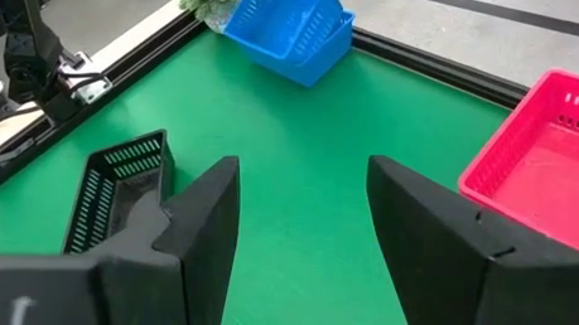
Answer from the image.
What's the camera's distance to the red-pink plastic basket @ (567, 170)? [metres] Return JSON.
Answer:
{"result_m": 0.354}
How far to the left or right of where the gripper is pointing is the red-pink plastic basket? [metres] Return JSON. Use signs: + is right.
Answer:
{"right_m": 0.253}
